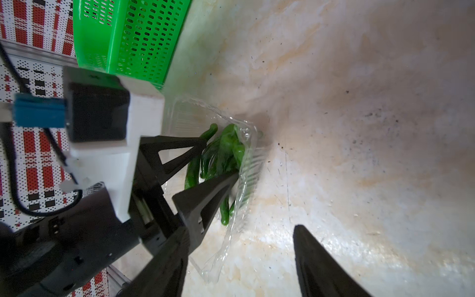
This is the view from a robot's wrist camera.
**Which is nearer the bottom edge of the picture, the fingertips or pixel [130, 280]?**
Pixel [130, 280].

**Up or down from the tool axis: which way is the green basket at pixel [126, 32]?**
Up.

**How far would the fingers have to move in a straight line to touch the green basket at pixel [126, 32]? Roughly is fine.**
Around 10in.

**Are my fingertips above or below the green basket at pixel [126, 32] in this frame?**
Below.

